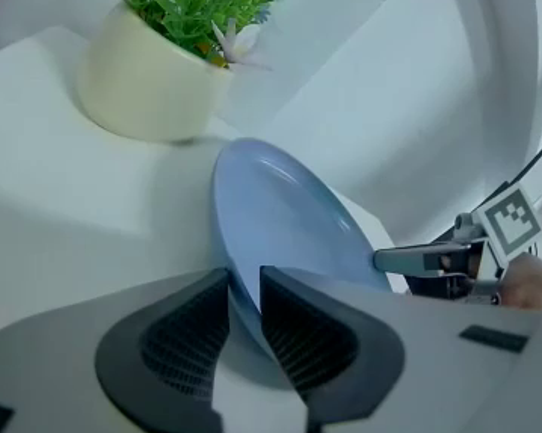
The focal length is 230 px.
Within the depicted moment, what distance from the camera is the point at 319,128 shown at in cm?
56.8

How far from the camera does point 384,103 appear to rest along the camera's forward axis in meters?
0.555

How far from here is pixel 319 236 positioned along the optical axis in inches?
10.08

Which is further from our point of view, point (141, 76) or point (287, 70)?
point (287, 70)

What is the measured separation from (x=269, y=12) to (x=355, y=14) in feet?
0.400

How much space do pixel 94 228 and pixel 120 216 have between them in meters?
0.017

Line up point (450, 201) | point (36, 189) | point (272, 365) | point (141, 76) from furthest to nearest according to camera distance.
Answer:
point (450, 201) > point (272, 365) > point (141, 76) > point (36, 189)

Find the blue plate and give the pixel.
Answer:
(289,219)

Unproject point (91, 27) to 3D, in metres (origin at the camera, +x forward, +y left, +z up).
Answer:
(0.143, 0.193, 0.191)

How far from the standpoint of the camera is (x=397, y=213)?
3.696 ft

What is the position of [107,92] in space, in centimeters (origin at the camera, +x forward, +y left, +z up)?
(11.2, 10.8, 7.7)

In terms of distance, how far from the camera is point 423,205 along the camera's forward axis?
1151 millimetres

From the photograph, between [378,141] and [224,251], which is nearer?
[224,251]

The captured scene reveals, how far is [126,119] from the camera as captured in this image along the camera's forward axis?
13.0 centimetres

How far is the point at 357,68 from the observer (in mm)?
450

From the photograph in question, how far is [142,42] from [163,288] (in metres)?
0.137

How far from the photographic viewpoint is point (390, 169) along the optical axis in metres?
0.811

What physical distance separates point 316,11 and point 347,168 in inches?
22.86
